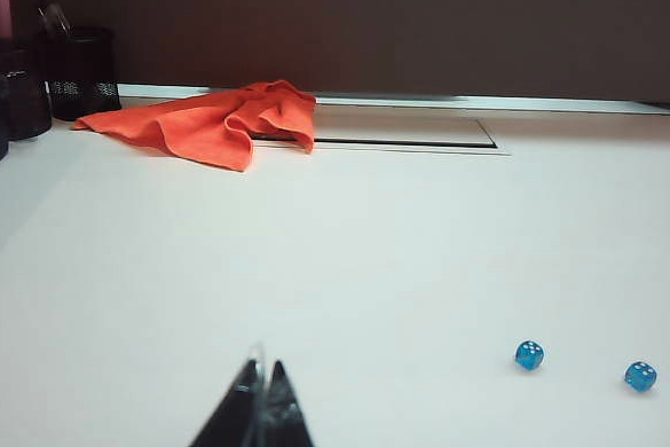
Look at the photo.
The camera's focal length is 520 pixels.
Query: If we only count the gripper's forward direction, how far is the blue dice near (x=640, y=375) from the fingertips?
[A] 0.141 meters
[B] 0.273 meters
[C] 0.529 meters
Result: A
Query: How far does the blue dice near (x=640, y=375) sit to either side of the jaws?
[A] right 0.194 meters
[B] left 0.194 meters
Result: A
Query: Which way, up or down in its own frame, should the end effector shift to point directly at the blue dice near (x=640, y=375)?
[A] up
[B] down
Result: B
